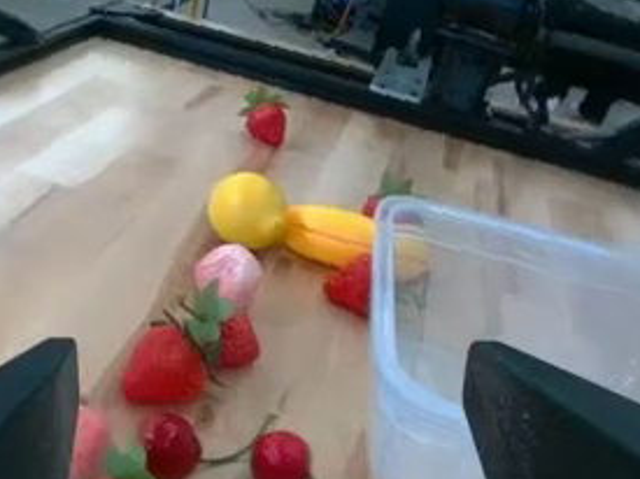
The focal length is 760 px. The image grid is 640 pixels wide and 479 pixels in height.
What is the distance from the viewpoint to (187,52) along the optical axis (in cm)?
63.9

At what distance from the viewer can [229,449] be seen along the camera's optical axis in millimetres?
275

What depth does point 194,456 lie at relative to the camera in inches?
10.21

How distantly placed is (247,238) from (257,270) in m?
0.06

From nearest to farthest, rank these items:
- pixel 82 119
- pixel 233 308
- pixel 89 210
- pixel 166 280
pixel 233 308, pixel 166 280, pixel 89 210, pixel 82 119

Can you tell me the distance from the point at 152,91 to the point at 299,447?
33.8cm

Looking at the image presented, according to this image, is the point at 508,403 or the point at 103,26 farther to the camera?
the point at 103,26

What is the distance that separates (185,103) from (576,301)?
28.4 cm

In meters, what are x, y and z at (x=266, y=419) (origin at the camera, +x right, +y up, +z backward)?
(-0.022, -0.070, -0.292)

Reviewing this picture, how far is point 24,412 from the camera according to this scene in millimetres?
79

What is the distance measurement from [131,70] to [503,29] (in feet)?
1.05

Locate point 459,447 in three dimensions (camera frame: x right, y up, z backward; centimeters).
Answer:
(4.4, -6.8, -25.3)

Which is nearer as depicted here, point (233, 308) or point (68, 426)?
point (68, 426)

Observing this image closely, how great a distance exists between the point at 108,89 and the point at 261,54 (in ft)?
0.66

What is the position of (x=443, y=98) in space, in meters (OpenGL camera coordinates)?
(0.109, 0.129, -0.717)

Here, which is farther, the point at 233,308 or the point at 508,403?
the point at 233,308

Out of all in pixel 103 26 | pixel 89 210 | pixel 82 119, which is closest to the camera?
pixel 89 210

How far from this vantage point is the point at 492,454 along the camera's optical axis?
0.338ft

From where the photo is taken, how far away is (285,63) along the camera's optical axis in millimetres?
677

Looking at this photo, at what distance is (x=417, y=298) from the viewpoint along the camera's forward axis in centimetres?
38.5

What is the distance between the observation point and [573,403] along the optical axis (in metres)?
0.09

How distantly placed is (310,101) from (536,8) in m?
0.21

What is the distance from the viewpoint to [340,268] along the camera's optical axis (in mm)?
383
